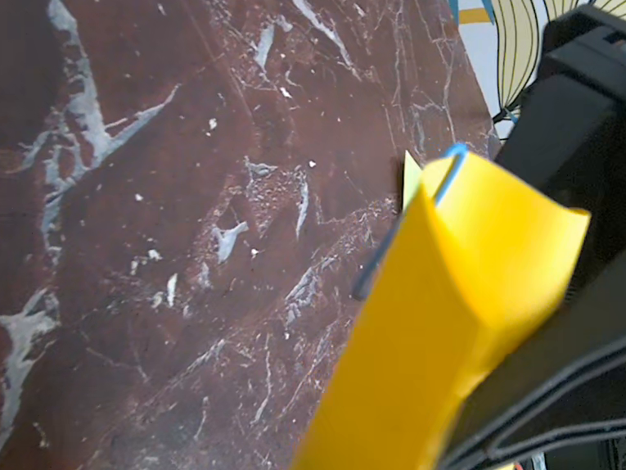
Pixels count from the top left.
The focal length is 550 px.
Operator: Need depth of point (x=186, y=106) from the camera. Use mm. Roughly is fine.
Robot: ~252 millimeters
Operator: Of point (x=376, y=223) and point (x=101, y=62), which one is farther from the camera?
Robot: point (x=376, y=223)
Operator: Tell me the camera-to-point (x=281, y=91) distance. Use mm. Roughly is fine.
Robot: ~312 millimeters
